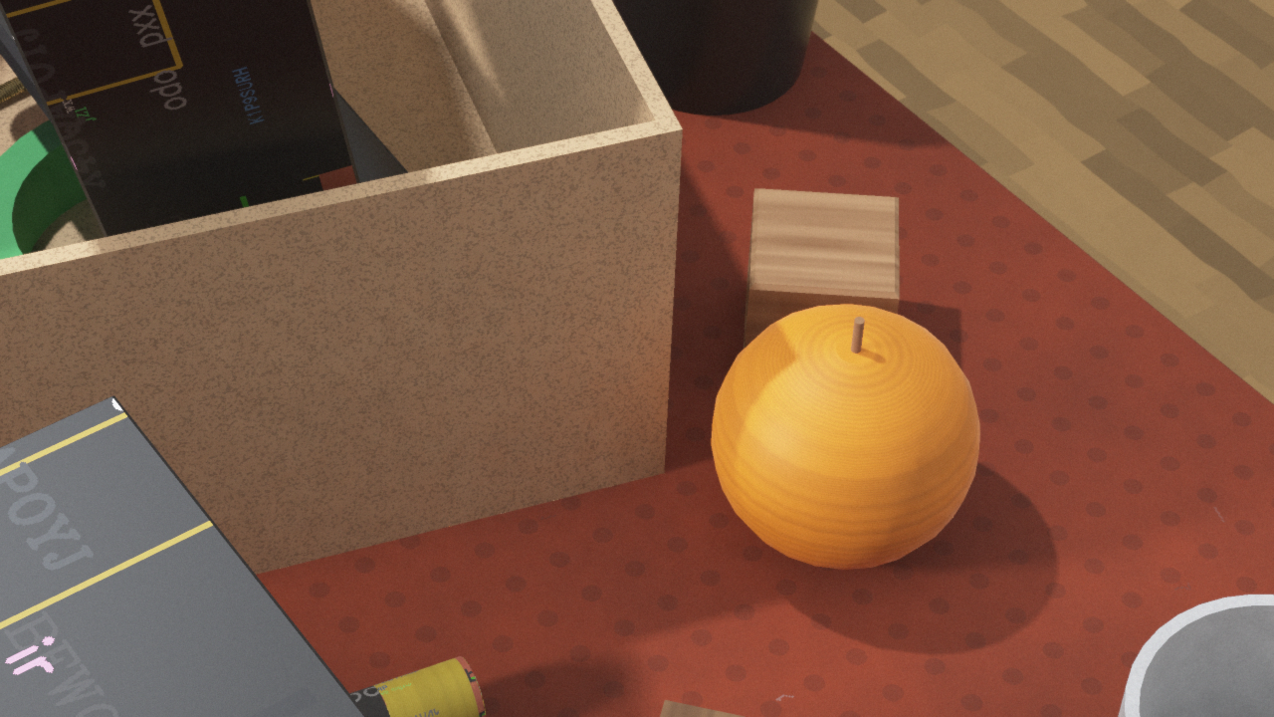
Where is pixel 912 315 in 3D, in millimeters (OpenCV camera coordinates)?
(77, -12, 758)

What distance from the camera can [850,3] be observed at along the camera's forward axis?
82.51 inches

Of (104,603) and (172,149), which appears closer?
(104,603)

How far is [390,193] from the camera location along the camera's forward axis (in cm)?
61.1

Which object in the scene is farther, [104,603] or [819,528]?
[819,528]

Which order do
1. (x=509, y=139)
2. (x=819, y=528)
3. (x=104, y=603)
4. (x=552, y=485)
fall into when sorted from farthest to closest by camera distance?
1. (x=509, y=139)
2. (x=552, y=485)
3. (x=819, y=528)
4. (x=104, y=603)

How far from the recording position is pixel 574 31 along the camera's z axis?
2.234 feet

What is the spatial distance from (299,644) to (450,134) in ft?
1.193

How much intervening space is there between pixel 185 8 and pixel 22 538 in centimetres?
13.1

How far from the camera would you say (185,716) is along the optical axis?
44.5 cm

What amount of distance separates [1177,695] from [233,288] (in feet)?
0.754

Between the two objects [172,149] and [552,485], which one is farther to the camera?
[552,485]

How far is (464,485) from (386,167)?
0.092 m

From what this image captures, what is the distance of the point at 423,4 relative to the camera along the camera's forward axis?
843 millimetres

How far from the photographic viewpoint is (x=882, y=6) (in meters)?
2.094

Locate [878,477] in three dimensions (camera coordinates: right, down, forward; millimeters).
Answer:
(58, 29, 651)

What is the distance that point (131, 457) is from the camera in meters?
0.484

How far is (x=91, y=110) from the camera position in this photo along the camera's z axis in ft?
1.872

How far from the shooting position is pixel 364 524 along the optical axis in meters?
0.687

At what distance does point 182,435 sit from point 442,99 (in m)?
0.201

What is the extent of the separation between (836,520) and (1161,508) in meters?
0.104

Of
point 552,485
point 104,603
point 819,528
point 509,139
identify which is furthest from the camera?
point 509,139

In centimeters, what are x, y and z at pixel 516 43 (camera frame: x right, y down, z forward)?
(-3.3, -8.6, 74.3)
